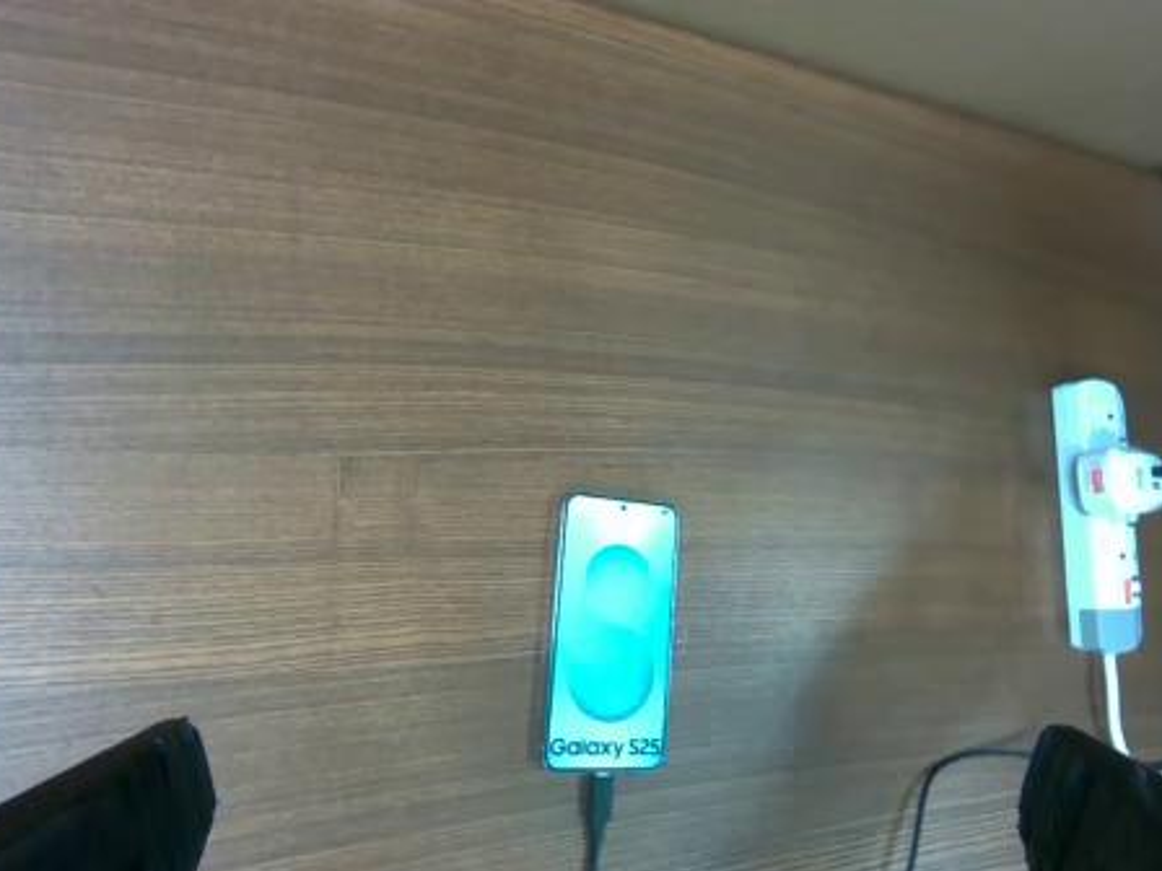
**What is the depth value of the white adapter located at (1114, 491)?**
59.4cm.

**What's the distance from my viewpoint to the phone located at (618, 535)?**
About 46.2cm.

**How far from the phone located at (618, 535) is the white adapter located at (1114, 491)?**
approx 37.5cm

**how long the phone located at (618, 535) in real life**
My estimate is 14.3cm.

